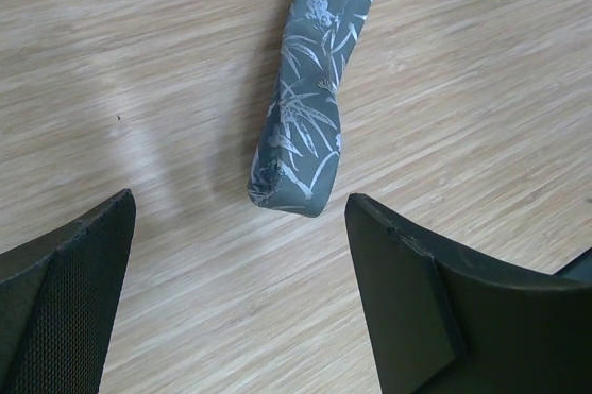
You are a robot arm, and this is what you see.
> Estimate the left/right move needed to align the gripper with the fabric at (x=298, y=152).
Right 0.024 m
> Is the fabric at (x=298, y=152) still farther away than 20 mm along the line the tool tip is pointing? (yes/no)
Yes
